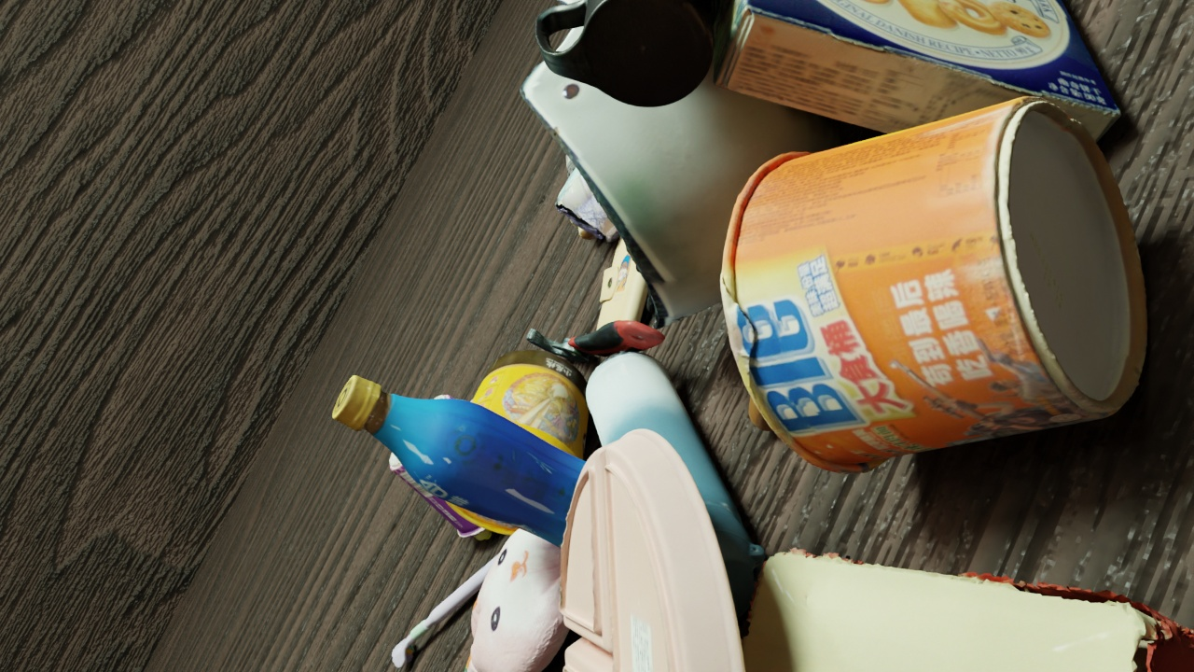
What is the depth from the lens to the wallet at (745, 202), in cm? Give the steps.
Edges: (785, 152), (748, 417)
True size parallel to the image plane ≈ 14.7 cm
Size in the image = √((785 − 748)² + (417 − 152)²) = 268 px
Focal length ≈ 860 px
Distance from the camera = focal length × true size ÷ size in the image = 860 × 14.7 ÷ 268 = 47.2 cm
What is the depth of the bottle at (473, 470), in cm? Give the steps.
Edges: (339, 396), (571, 502)
True size parallel to the image plane ≈ 16.5 cm
Size in the image = √((571 − 339)² + (502 − 396)²) = 255 px
Distance from the camera = focal length × true size ÷ size in the image = 860 × 16.5 ÷ 255 = 55.6 cm
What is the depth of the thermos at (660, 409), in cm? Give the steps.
Edges: (606, 359), (746, 614)
True size parallel to the image plane ≈ 18.1 cm
Size in the image = √((746 − 606)² + (614 − 359)²) = 291 px
Distance from the camera = focal length × true size ÷ size in the image = 860 × 18.1 ÷ 291 = 53.5 cm
